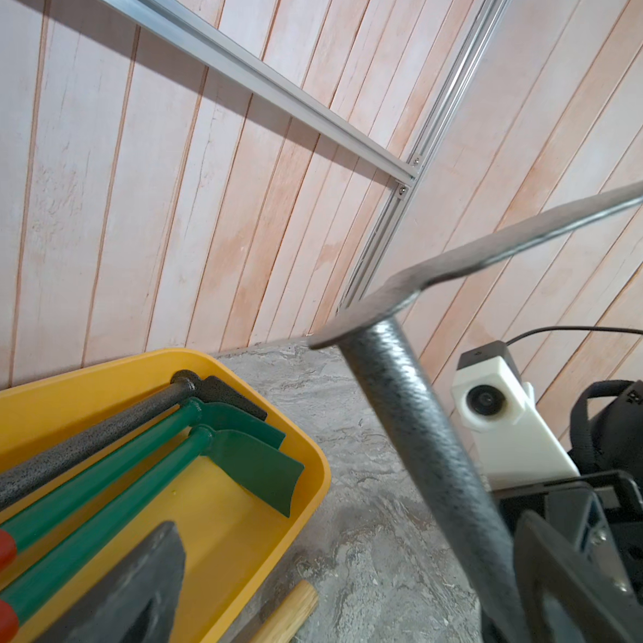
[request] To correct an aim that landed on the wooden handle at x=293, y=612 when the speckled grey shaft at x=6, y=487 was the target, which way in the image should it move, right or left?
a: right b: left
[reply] b
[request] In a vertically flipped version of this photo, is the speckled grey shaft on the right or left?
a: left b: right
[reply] a
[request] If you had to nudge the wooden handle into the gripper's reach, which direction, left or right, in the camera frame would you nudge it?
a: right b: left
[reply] a
